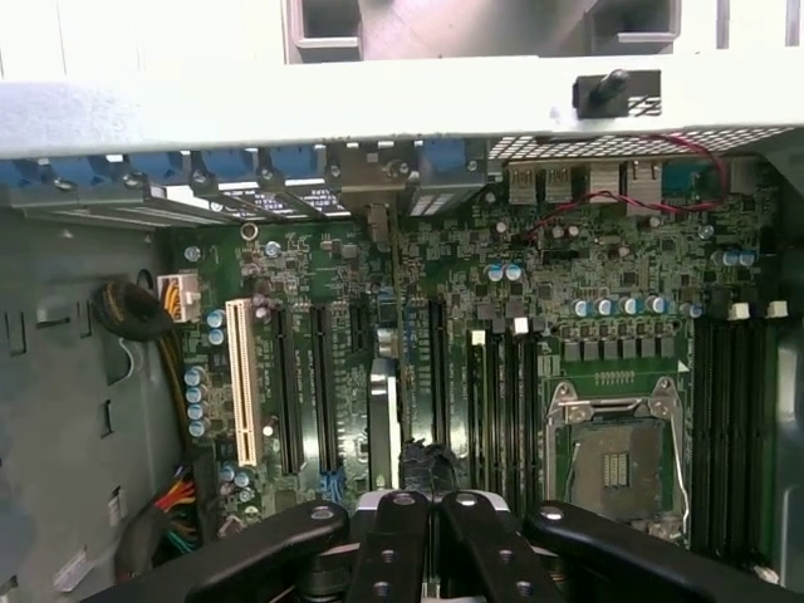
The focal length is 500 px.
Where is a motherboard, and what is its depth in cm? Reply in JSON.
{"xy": [570, 352], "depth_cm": 26.2}
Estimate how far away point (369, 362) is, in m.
0.262
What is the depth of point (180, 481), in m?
0.238
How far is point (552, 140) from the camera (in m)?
0.126
